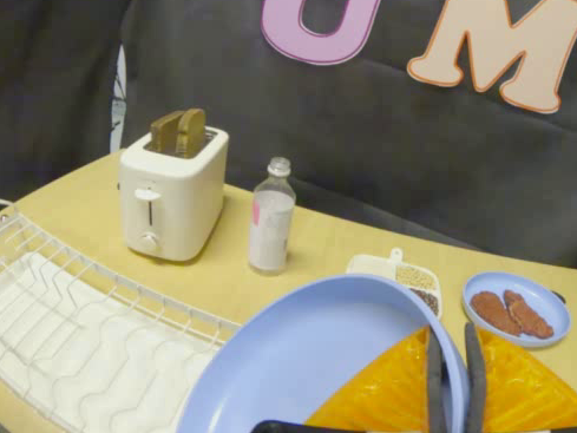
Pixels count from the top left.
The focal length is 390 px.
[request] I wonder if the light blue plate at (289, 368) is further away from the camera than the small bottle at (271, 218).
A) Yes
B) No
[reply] B
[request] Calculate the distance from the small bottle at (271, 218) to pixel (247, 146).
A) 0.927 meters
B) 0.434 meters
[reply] B
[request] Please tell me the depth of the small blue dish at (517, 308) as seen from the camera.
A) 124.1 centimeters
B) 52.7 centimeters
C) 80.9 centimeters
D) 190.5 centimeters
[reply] B
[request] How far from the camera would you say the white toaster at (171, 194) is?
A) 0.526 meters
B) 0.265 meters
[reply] A
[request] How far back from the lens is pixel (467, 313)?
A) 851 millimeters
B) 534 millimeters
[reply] B
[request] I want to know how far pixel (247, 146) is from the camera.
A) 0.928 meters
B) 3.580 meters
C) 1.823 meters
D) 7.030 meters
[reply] A
